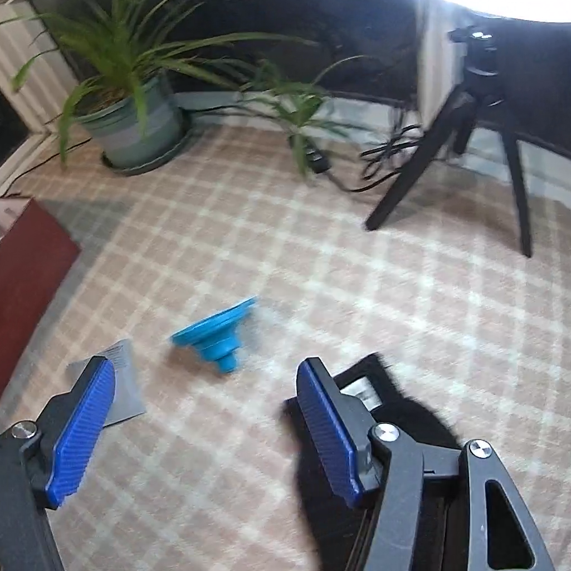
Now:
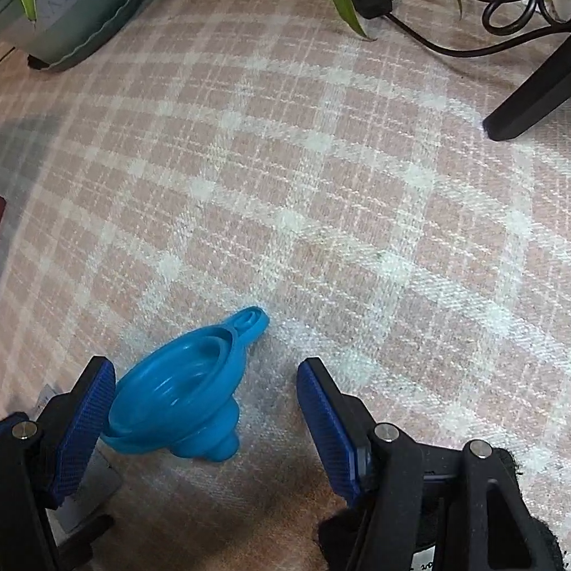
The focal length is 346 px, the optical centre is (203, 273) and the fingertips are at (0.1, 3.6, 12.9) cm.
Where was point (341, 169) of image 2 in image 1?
[291, 246]
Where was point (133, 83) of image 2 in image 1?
[184, 194]
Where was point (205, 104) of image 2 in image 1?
[227, 213]
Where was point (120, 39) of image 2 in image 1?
[173, 165]
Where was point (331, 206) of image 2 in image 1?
[286, 261]
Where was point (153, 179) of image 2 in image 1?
[196, 247]
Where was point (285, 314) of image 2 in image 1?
[261, 305]
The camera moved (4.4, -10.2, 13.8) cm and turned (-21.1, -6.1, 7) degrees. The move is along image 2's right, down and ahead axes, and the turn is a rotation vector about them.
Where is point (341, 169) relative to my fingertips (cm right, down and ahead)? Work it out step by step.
In image 1: (291, 246)
Lens distortion: noticeable, but triangulation still works here
Corrected for the turn = (291, 246) rotated by (21.1, 6.1, -7) degrees = (331, 89)
Disparity in y = 89 - 169 = -80 px
Pixels from centre = 89 - 273 = -184 px
Depth = (focal length * move down - pixels from centre * move ahead) / disparity = (346 * (-10.2) - (-184) * 13.8) / (-80) = (-3529.2 - (-2539.2)) / (-80) = -990 / (-80) = 12.4 cm
Right of the camera ~ 5.4 cm
Down from the camera ~ -4.1 cm
From the fingertips = (right, down, depth) - fingertips = (5.4, -4.1, 12.4) - (0.1, 3.6, 12.9) = (5.3, -7.7, -0.5) cm
Between the fingers? no
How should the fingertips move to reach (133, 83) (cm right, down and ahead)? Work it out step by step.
In image 1: (184, 194)
Lens distortion: too large to triangulate
Depth ~ 20.4 cm
Right of the camera ~ -4.7 cm
Down from the camera ~ -12.8 cm
From the fingertips = (right, down, depth) - fingertips = (-4.7, -12.8, 20.4) - (0.1, 3.6, 12.9) = (-4.8, -16.4, 7.5) cm
Between the fingers? no
